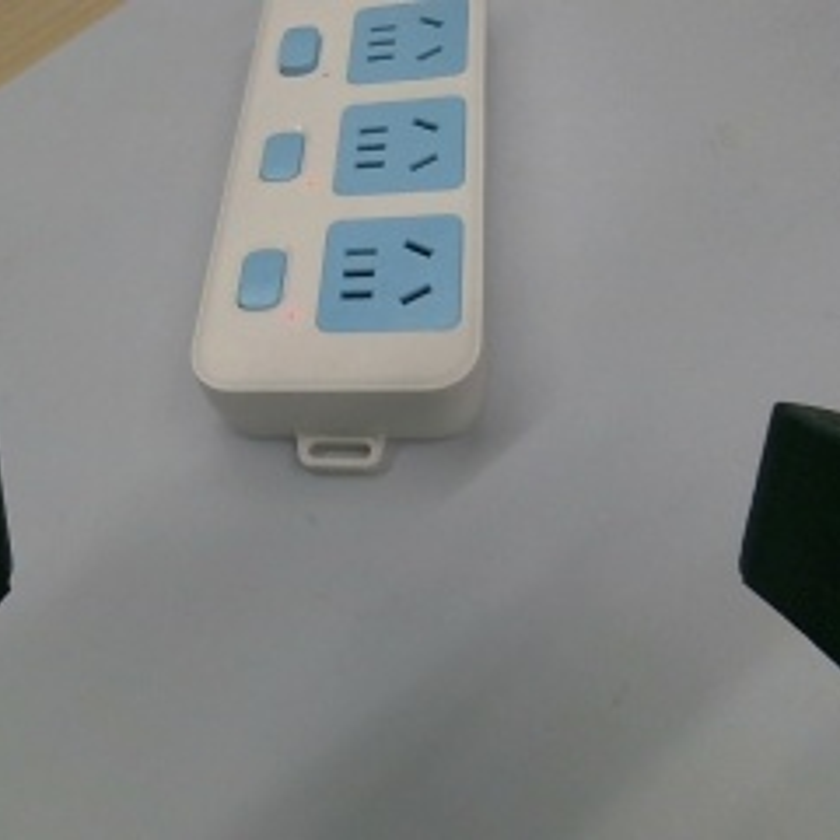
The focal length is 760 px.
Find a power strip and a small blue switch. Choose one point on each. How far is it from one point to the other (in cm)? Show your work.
Power strip: at (337, 355), depth ~ 17.9 cm
Small blue switch: at (299, 50), depth ~ 22.9 cm
Difference across the image ~ 9.7 cm
Depth difference = 22.9 - 17.9 = 5.0 cm
Total distance = sqrt(difference across the image**2 + depth difference**2) = sqrt(9.7**2 + 5.0**2) = 10.9 cm
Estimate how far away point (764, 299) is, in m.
0.20
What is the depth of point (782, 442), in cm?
8.7
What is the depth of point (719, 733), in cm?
15.4
